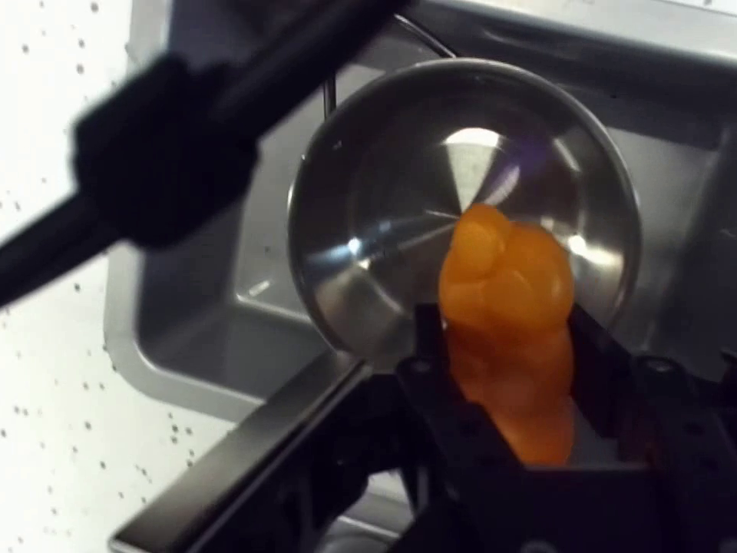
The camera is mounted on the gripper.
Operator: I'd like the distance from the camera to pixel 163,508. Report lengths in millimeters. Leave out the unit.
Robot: 86
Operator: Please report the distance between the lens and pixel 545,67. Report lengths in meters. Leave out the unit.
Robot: 0.210
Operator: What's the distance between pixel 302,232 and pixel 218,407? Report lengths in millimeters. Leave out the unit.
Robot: 76
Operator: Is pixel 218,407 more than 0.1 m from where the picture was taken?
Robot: yes
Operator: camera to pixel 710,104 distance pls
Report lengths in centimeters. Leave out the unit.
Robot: 19.6
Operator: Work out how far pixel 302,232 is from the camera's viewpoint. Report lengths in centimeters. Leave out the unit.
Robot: 21.5
